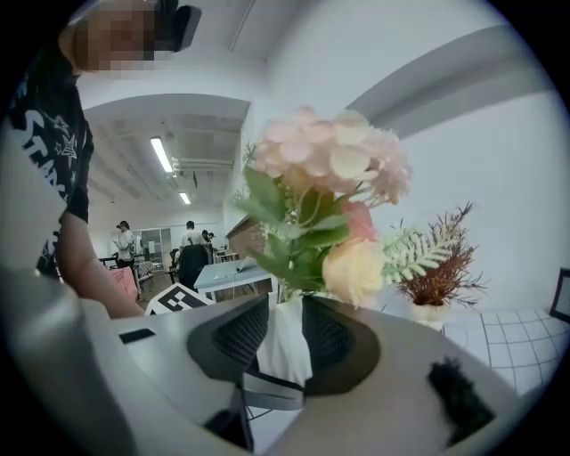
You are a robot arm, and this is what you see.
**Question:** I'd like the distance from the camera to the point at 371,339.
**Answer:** The point at 371,339 sits about 0.04 metres away.

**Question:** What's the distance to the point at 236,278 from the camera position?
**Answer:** Maybe 1.10 metres.

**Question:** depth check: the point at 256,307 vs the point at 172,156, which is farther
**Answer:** It's the point at 172,156.

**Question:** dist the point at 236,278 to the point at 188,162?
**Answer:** Best guess: 2.70 metres.

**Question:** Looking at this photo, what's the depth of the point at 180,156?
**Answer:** The point at 180,156 sits about 2.31 metres away.

